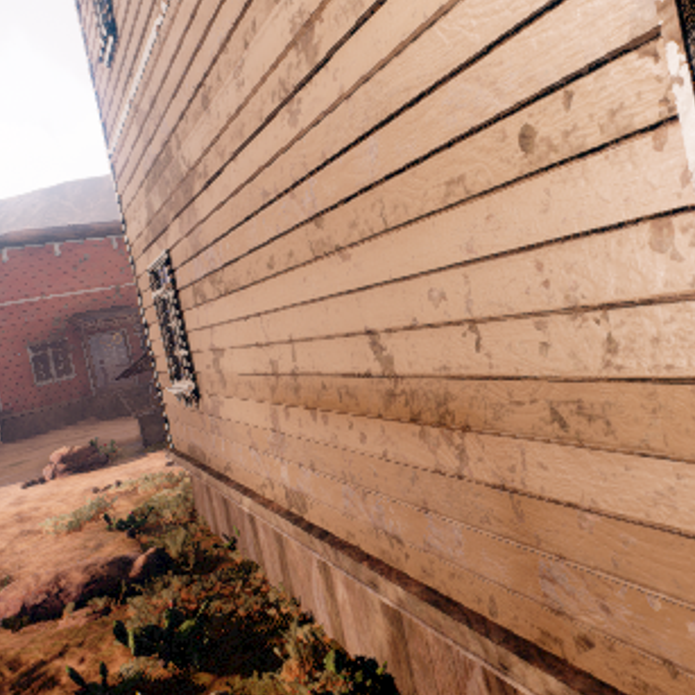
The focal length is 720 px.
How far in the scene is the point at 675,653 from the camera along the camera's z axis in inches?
80.3

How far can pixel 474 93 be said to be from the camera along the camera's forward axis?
2.32 m

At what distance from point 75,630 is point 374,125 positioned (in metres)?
6.08

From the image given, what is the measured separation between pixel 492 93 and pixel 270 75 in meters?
2.11

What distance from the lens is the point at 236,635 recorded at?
245 inches

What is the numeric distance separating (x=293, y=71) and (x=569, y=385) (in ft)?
7.64

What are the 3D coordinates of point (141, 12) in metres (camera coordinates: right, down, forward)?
(-1.81, -3.02, 6.56)

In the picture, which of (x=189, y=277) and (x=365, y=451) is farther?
(x=189, y=277)

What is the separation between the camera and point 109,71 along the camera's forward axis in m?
8.62

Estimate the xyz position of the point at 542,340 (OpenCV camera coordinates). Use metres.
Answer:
(0.64, -0.03, 2.29)

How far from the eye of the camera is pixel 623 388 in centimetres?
200

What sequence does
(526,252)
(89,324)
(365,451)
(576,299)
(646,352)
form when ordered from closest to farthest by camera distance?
(646,352) < (576,299) < (526,252) < (365,451) < (89,324)

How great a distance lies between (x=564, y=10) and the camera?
1.87m

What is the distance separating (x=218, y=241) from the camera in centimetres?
581

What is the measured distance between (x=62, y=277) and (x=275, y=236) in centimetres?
2715

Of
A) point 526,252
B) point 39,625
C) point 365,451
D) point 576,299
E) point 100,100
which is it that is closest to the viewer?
point 576,299

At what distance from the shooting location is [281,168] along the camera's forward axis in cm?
414

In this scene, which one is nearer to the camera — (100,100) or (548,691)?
(548,691)

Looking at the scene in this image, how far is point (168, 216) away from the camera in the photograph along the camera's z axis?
730 centimetres

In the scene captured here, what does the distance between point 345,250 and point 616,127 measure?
6.39 ft

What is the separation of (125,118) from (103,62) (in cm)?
84

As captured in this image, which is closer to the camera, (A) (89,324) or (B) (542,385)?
(B) (542,385)

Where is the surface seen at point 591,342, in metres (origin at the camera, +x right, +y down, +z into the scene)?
(0.73, -0.02, 2.07)
